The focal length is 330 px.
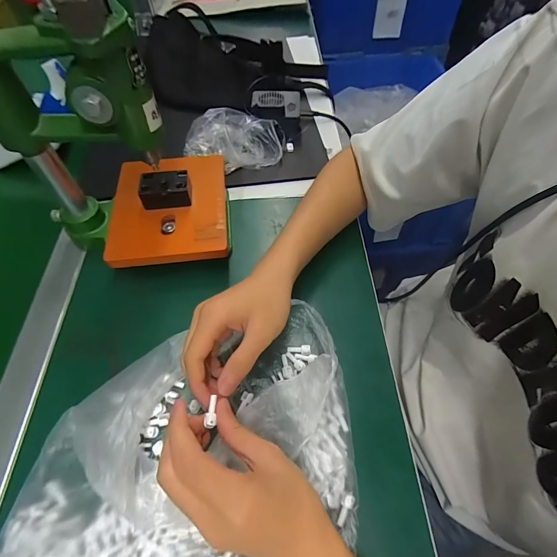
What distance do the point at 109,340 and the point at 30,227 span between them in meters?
0.319

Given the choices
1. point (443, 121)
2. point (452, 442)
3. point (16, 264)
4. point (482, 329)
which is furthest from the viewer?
point (16, 264)

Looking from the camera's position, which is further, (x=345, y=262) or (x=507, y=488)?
(x=345, y=262)

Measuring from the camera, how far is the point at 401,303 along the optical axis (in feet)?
1.576

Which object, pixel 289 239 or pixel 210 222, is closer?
pixel 289 239

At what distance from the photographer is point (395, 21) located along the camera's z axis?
87.3cm

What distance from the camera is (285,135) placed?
1.662 feet

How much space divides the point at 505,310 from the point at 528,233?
0.245 feet

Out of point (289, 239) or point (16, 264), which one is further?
point (16, 264)

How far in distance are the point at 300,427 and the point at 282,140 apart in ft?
1.335

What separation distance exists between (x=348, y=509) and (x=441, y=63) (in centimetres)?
115.8

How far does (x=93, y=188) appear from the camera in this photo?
53.6 cm

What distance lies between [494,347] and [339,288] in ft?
0.567

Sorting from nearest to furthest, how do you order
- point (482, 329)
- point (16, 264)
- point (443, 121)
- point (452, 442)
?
point (443, 121), point (482, 329), point (452, 442), point (16, 264)

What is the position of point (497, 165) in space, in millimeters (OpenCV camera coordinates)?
(172, -89, 260)

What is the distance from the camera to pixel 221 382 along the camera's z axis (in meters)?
0.262

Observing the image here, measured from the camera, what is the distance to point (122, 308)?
1.311 feet

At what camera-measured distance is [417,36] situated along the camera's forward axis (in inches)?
35.89

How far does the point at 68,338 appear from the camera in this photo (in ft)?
1.221

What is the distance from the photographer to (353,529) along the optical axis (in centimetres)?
25.8

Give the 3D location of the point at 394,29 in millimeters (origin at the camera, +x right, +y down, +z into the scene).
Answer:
(314, -670, 893)

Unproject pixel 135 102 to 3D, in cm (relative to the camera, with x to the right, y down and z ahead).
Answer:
(-11.9, -14.8, 27.8)

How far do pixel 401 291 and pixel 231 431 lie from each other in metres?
0.343
